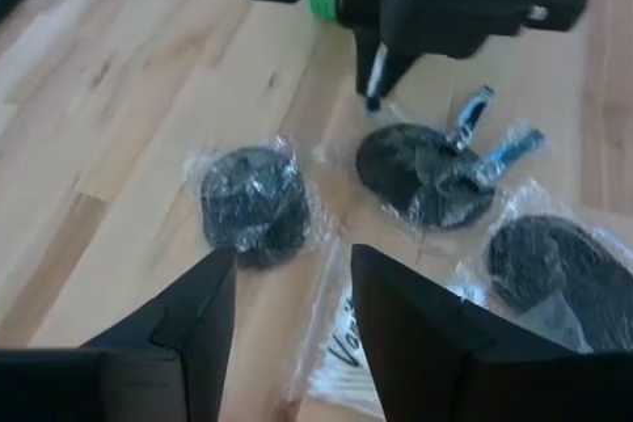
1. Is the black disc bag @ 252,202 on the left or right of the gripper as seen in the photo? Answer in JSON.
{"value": "left"}
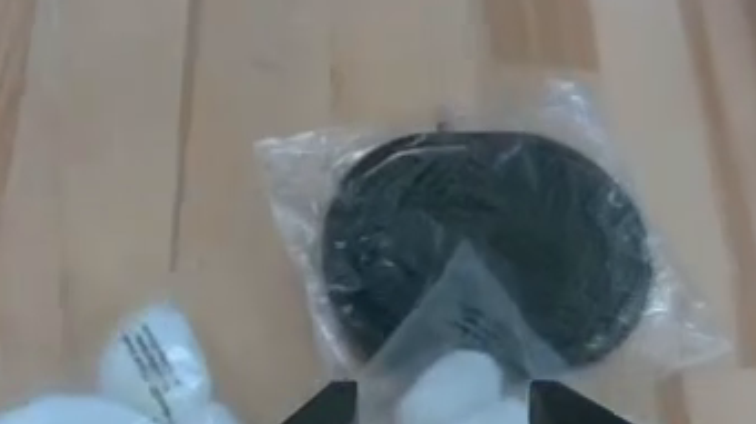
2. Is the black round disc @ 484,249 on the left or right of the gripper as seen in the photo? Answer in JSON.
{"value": "right"}
